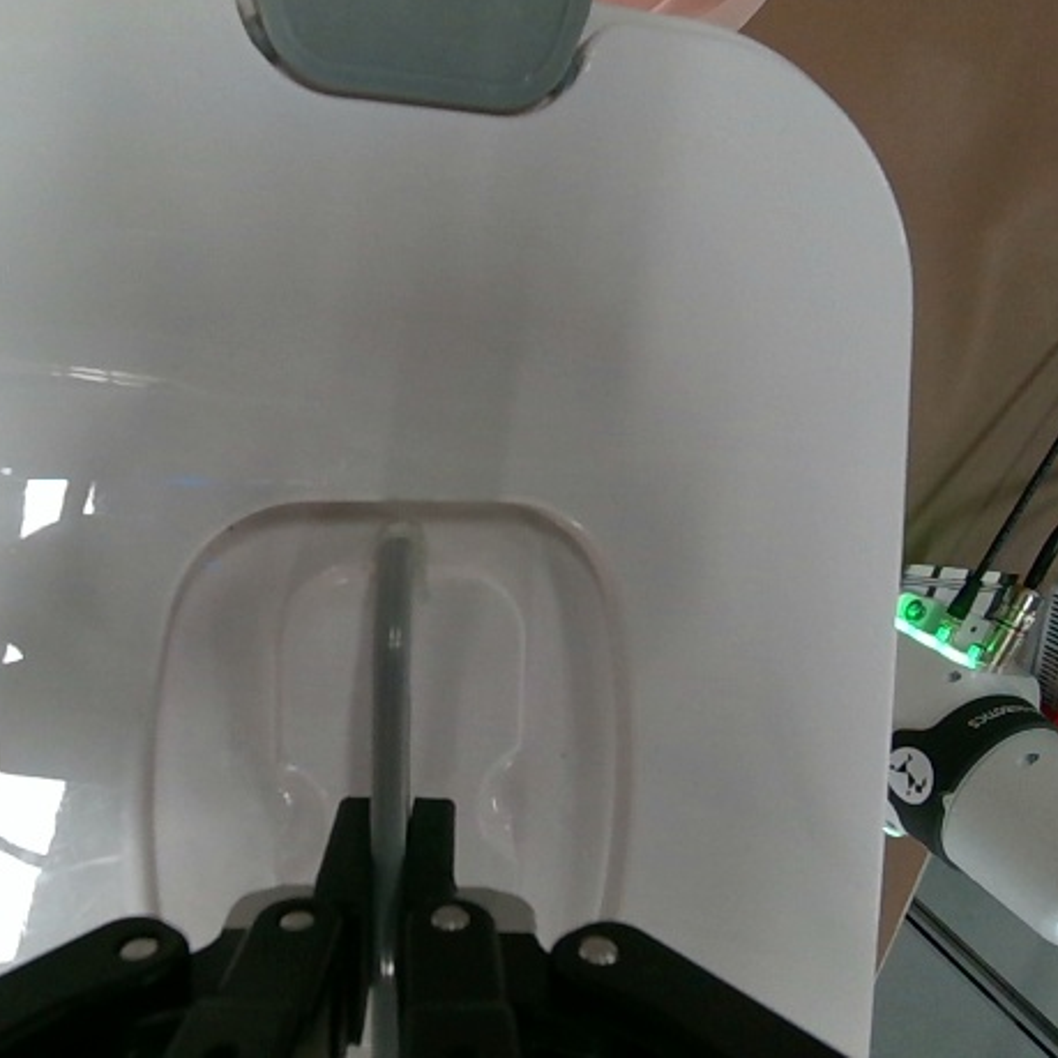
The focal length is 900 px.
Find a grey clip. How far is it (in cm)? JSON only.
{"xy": [416, 21], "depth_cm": 16.7}
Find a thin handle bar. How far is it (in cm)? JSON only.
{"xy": [393, 715], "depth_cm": 16.2}
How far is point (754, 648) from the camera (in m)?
0.200
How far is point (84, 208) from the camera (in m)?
0.165
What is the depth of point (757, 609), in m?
0.200
